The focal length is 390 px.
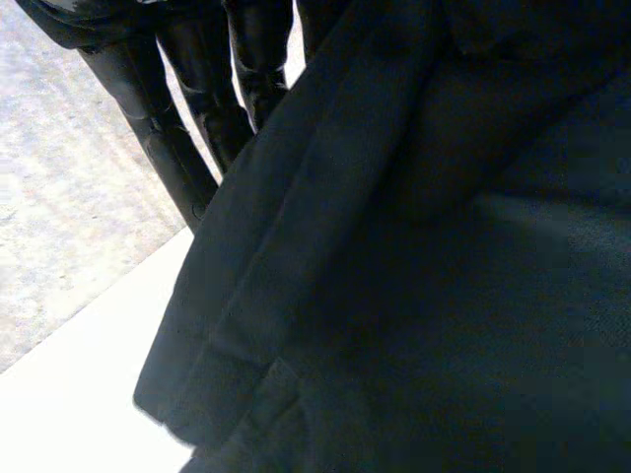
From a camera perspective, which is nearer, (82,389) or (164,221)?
(82,389)

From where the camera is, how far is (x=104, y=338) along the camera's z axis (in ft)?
1.43

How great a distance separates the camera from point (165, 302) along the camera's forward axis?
44.5 centimetres

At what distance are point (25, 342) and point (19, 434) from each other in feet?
0.50

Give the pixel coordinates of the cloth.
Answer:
[414,297]

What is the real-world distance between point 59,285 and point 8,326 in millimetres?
71

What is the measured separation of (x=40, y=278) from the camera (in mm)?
486

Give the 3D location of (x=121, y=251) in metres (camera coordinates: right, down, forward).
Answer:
(-0.273, 0.017, 0.540)

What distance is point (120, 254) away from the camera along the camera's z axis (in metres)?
0.54

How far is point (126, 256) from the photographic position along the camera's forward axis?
0.54 m

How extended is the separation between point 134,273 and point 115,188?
12.0 cm

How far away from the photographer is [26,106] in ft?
1.51

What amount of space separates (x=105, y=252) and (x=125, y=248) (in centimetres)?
2.6

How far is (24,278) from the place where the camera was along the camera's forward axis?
0.48 metres

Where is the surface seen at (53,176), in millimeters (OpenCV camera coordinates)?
(-332, -80, 485)

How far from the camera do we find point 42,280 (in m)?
0.49
